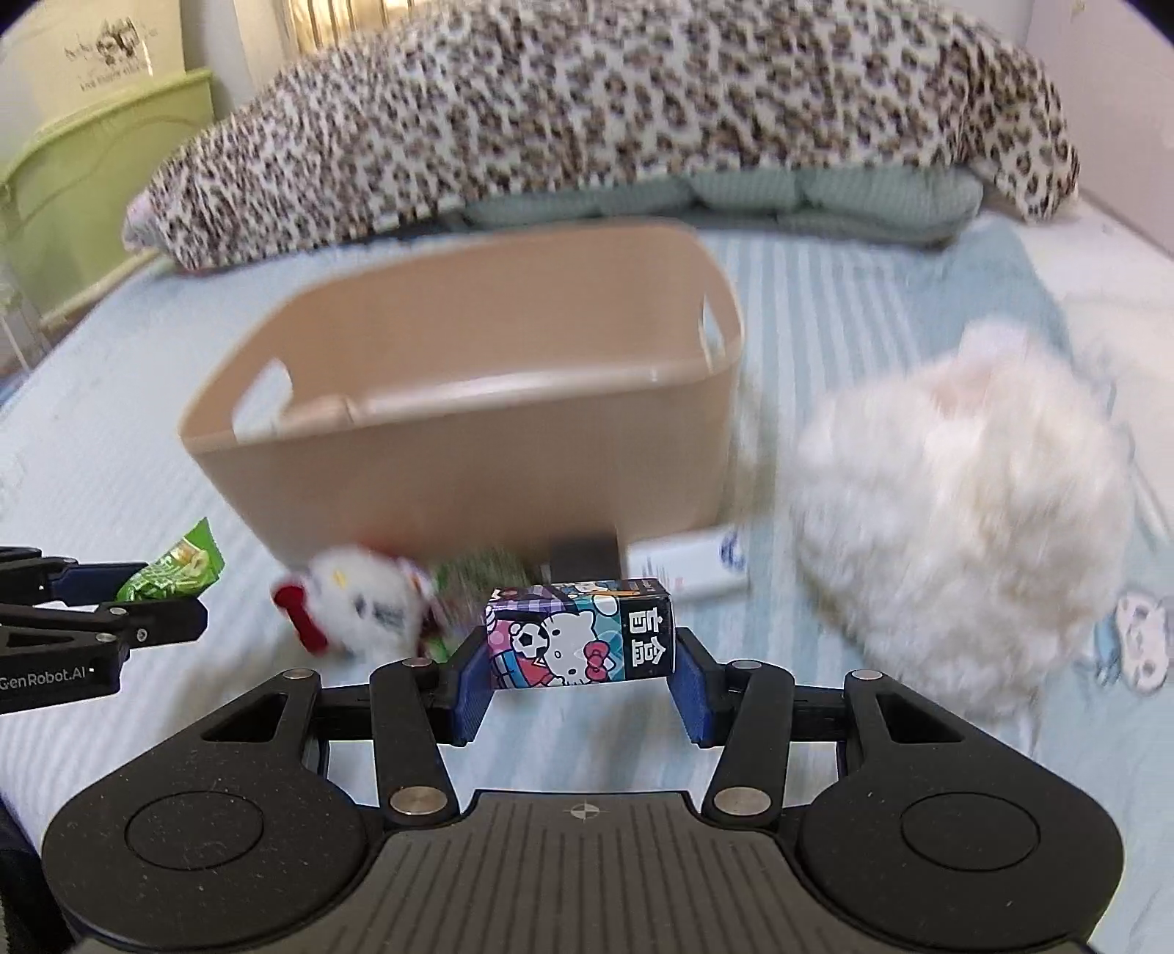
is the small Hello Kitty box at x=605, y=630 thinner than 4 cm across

Yes

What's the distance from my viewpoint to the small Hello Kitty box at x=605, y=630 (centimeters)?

12.3

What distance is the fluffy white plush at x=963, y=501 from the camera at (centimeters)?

17.1

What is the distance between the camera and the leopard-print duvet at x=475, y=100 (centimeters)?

49.6

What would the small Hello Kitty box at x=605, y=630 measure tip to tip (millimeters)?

42

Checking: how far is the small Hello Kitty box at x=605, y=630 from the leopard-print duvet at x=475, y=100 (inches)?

25.3

